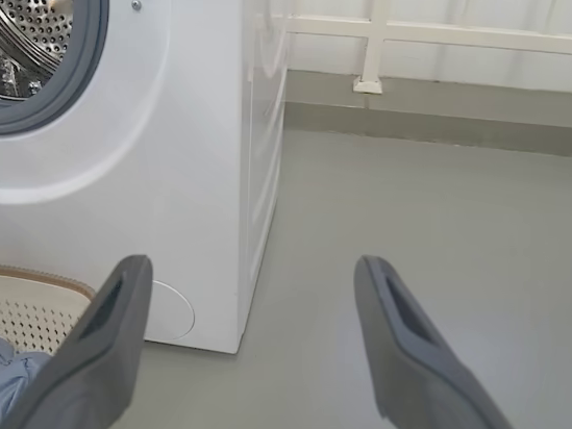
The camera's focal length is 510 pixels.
How far away does pixel <498, 231> sit from the point where this was shot? No need to be exact.
0.95 m
Guess how far pixel <151, 100> is from the lens. No need to be exact.
0.46 m
How far away does pixel <39, 289> sit from the point where this was shot? No need to be exact.
0.58 m
Which one is more in the foreground, pixel <417, 188> or pixel <14, 142>?
pixel <14, 142>
Let me know the depth of pixel <386, 85>. No need to be exact.
1.35 m
What's the depth of pixel <232, 201> in this frame? No need to be exact.
0.51 m
If you stretched a string from pixel <14, 142> straight to pixel <232, 201>, how long would it be? No need to be exact.
0.24 m
